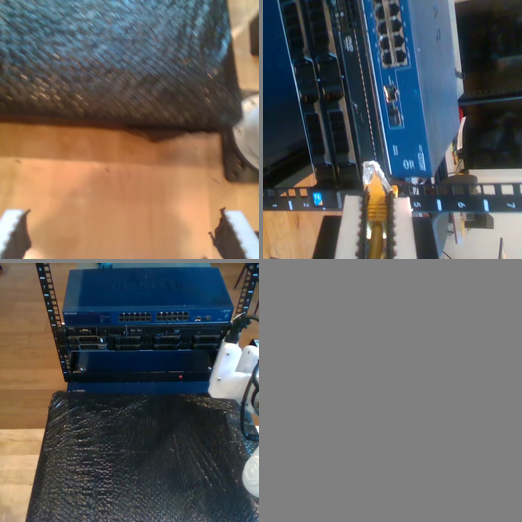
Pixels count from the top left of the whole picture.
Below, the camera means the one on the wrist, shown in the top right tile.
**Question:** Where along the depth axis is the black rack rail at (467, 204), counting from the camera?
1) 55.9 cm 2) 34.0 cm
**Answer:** 2

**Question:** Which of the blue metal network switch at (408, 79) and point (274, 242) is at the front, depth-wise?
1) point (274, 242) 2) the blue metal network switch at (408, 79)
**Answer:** 2

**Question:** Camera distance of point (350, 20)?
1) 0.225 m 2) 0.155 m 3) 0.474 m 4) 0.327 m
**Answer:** 4

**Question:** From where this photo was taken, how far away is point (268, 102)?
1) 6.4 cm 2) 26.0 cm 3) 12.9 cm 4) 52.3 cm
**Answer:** 4

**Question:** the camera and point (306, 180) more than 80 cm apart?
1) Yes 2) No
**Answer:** 2

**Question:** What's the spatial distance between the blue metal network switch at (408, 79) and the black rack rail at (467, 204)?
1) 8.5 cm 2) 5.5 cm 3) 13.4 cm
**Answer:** 3

